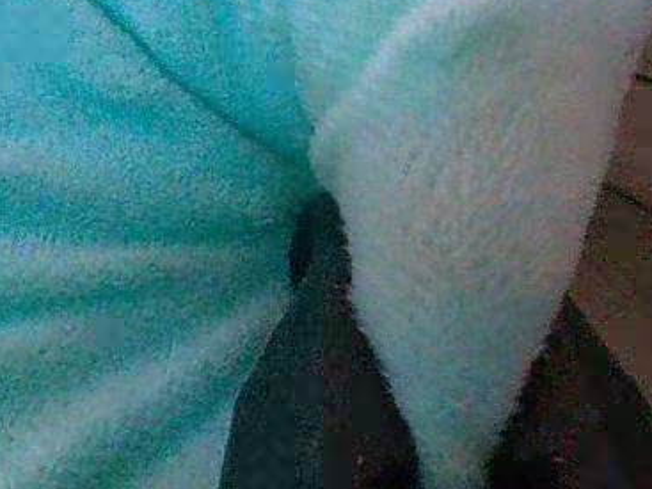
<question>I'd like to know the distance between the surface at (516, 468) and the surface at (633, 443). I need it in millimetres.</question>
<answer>10</answer>
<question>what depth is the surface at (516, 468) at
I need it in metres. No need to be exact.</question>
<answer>0.06</answer>
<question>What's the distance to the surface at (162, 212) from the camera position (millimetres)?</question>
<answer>92</answer>
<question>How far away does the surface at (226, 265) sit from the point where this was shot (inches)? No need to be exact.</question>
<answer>4</answer>
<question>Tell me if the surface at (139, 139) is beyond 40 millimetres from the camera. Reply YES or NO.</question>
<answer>YES.</answer>
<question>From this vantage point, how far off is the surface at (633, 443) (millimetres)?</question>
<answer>63</answer>
